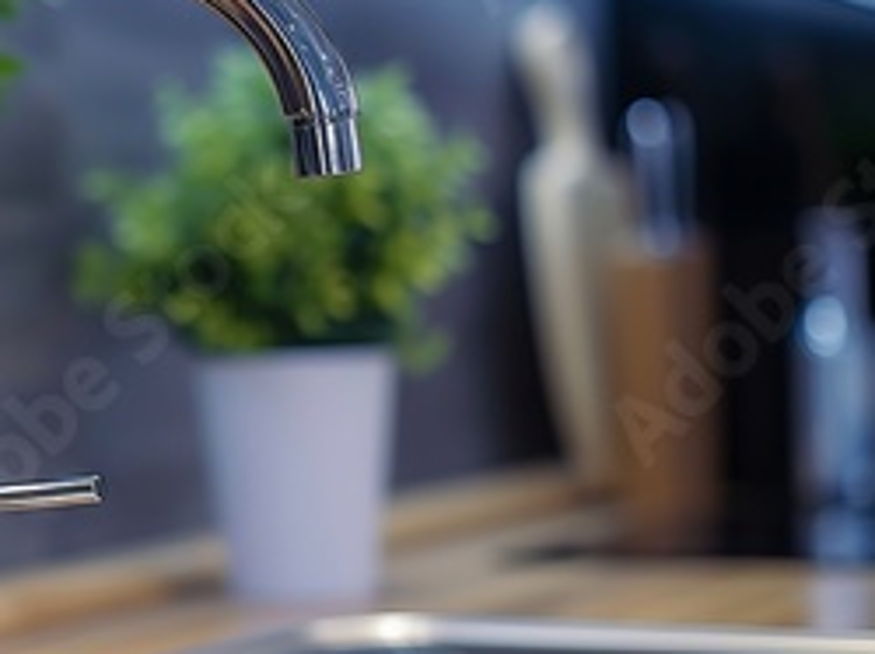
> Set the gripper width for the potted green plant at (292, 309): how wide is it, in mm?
That'd be about 203 millimetres.
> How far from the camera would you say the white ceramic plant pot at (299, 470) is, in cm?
The white ceramic plant pot at (299, 470) sits about 215.4 centimetres away.
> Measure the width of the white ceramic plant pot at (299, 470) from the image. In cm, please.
Probably around 9.7 centimetres.
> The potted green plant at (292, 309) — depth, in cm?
Close to 214.6 centimetres.
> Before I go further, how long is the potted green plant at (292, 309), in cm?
It comes to about 29.3 centimetres.
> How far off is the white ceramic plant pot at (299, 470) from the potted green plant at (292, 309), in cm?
Estimated: 8.6 centimetres.
